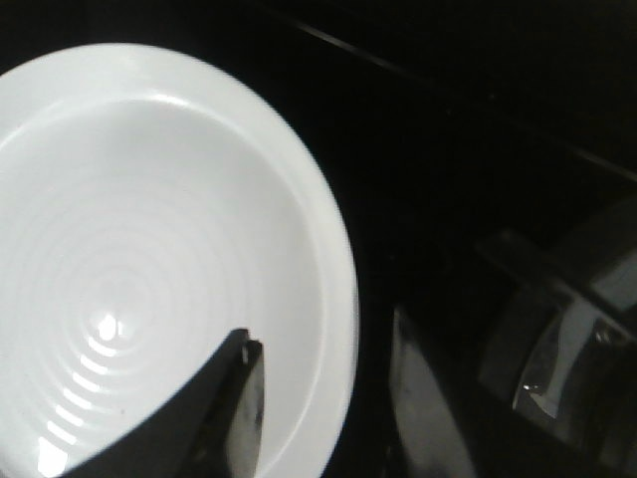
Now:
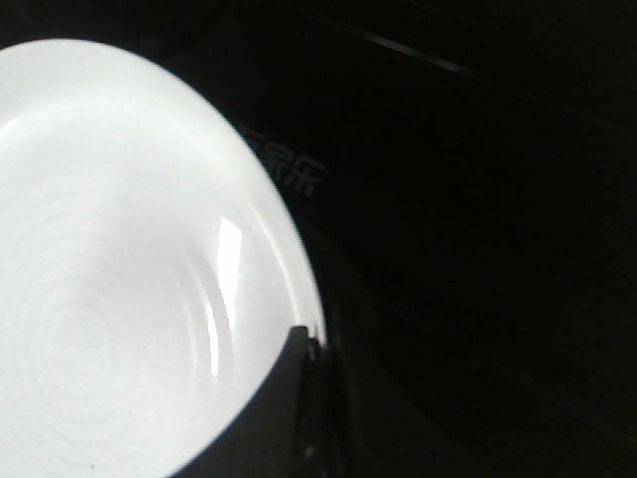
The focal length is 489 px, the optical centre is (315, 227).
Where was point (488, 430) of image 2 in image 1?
out of view
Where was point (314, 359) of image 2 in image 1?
on the gripper
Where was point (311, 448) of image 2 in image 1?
on the gripper
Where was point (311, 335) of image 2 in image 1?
on the gripper
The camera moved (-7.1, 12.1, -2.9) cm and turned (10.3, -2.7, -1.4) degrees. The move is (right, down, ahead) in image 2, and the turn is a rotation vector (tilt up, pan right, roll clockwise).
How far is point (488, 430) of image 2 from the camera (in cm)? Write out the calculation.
Same point in image 1: out of view, so can't triangulate
Depth by eye ≈ 16.8 cm
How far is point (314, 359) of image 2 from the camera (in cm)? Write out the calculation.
Same point in image 1: it moves with the camera, so can't triangulate
Depth by eye ≈ 9.4 cm
